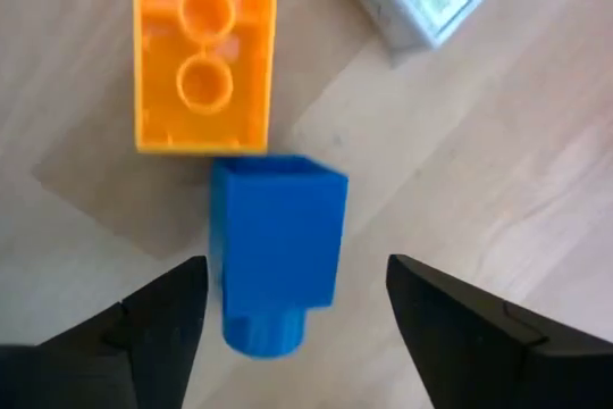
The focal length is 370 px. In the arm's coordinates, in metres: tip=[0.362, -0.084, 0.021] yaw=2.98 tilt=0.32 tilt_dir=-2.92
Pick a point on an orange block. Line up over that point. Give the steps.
Orange block: pixel (202, 74)
Going straight down, the gripper lands at: (295, 269)
Error right in the image ~ -0.026 m
Error up in the image ~ 0.054 m
Image right, in the arm's axes = (cos(yaw), sin(yaw)) = (cos(2.98), sin(2.98)) = (-0.987, 0.161)
Image up, in the arm's axes = (-sin(yaw), cos(yaw)) = (-0.161, -0.987)
Move = error right * image right + error up * image up = -0.026 * (-0.987, 0.161) + 0.054 * (-0.161, -0.987) = (0.017, -0.057) m
Target = tip + move = (0.362, -0.084) + (0.017, -0.057) = (0.379, -0.141) m
Length of the move = sqrt(0.017**2 + (-0.057)**2) = 0.059 m
Lined up already (within 0.02 m)? 0.059 >= 0.02, so no
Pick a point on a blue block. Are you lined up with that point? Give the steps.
Blue block: pixel (276, 245)
Going straight down, the gripper lands at: (295, 269)
Error right in the image ~ -0.010 m
Error up in the image ~ 0.013 m
Image right, in the arm's axes = (cos(yaw), sin(yaw)) = (cos(2.98), sin(2.98)) = (-0.987, 0.161)
Image up, in the arm's axes = (-sin(yaw), cos(yaw)) = (-0.161, -0.987)
Move = error right * image right + error up * image up = -0.010 * (-0.987, 0.161) + 0.013 * (-0.161, -0.987) = (0.008, -0.014) m
Target = tip + move = (0.362, -0.084) + (0.008, -0.014) = (0.370, -0.098) m
Length of the move = sqrt(0.008**2 + (-0.014)**2) = 0.016 m
Lined up (within 0.02 m)? 0.016 < 0.02, so yes
